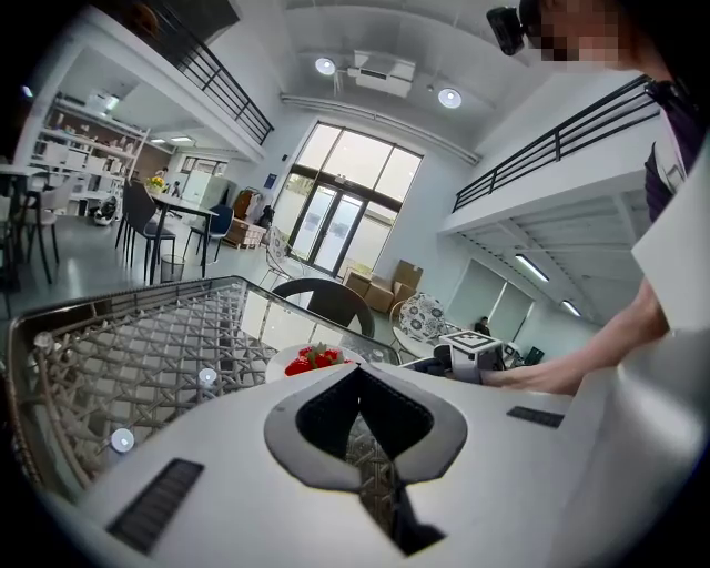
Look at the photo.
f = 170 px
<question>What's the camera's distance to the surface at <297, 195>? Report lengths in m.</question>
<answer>about 4.098m</answer>
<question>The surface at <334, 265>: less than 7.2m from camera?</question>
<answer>yes</answer>
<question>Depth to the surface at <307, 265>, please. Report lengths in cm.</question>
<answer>about 438.9cm</answer>
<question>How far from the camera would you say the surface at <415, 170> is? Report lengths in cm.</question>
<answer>about 387.6cm</answer>
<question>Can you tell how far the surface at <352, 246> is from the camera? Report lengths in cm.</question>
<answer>about 433.0cm</answer>
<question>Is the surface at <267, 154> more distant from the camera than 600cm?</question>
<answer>no</answer>
